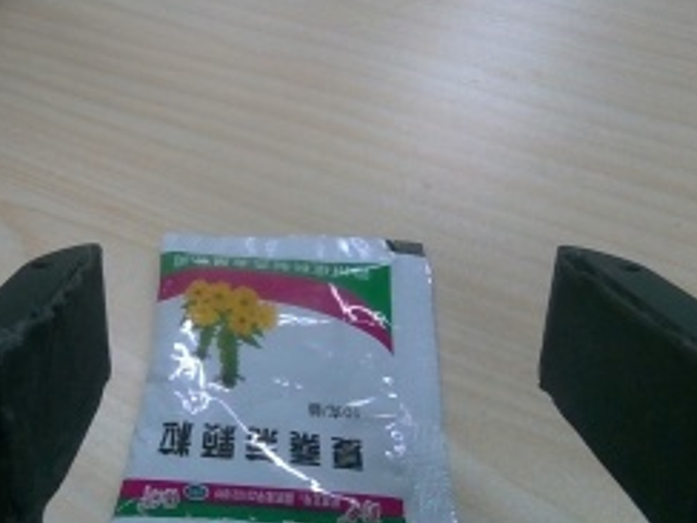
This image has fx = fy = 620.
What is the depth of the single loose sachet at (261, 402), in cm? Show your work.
Real span ≈ 6.7 cm
Opposite edges: (144, 398), (441, 409)
Apparent span = √((441 - 144)² + (409 - 398)²) = 297 px
Depth = focal length · real span / apparent span = 620 · 6.7 / 297 = 14.0 cm
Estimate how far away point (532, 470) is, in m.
0.134
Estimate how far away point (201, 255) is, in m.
0.160
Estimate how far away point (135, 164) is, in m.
0.193
